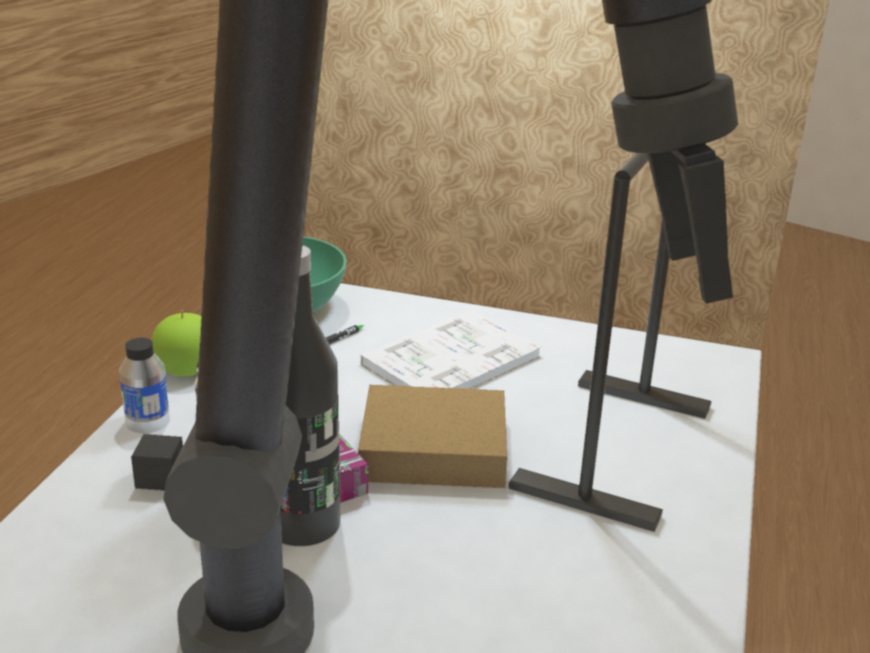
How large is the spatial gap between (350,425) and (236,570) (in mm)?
388

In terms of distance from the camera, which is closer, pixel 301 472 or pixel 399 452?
pixel 301 472

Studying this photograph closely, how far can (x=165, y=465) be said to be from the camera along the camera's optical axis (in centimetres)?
111.7

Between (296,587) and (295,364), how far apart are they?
0.20 m

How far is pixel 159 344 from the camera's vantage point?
51.12 inches

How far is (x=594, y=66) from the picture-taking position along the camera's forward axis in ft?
5.02

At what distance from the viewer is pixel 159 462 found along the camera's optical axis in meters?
1.11

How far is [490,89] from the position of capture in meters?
1.59

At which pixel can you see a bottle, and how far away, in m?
(143,387), 1.198 m

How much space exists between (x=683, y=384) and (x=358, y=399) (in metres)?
0.41

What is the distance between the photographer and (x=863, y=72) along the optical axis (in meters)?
3.46

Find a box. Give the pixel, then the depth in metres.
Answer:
[435, 436], 1.163 metres

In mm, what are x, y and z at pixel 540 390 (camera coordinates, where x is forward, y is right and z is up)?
(1332, 131, -79)

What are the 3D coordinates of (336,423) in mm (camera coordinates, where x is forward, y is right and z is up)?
(1026, -94, -92)

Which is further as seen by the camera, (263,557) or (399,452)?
(399,452)

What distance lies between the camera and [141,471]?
112.2cm

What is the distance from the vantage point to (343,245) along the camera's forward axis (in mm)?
1779

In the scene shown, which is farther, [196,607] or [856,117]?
[856,117]

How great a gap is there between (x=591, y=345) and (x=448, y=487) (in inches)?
14.67
